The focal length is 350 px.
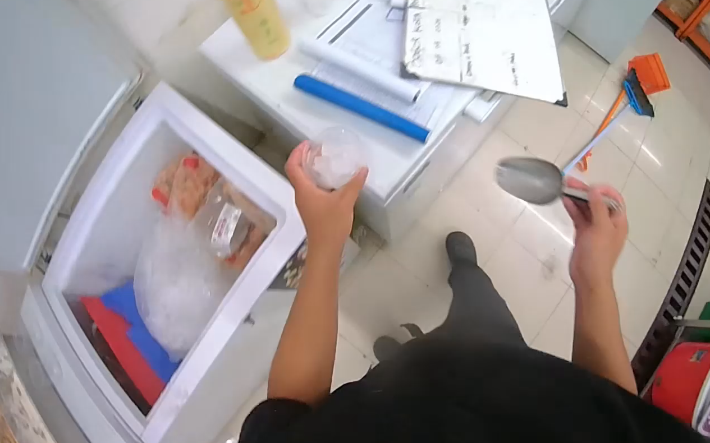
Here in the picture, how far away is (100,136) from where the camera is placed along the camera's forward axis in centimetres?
80.6

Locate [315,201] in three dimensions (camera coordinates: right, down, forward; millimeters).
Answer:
(-51, -26, 441)

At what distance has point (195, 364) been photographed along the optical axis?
69.8 cm

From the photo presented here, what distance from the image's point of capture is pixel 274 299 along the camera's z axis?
73.5cm

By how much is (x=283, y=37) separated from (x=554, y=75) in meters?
0.64

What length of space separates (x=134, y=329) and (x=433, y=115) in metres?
1.21

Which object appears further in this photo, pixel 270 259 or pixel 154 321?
pixel 154 321

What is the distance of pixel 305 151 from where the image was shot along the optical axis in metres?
0.47

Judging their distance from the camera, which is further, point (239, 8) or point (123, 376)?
point (123, 376)

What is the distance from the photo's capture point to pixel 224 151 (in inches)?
31.79

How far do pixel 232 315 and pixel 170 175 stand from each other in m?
0.57

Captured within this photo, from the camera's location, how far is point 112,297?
103.6 centimetres

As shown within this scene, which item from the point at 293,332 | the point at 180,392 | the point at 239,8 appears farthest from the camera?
the point at 180,392

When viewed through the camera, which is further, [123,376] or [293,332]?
[123,376]

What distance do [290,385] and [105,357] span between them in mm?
792

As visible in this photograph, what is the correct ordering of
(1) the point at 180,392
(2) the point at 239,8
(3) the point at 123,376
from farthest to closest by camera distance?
(3) the point at 123,376, (1) the point at 180,392, (2) the point at 239,8

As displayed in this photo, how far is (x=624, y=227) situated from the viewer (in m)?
0.34

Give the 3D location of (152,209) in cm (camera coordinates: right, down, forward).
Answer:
(-70.0, -3.6, 103.5)

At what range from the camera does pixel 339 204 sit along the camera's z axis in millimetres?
443

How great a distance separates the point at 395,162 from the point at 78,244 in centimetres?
105.5

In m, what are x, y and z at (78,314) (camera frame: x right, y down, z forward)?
(-0.945, 0.323, 0.855)

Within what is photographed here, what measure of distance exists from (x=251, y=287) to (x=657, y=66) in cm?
230.6

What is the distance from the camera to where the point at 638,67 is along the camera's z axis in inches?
52.74
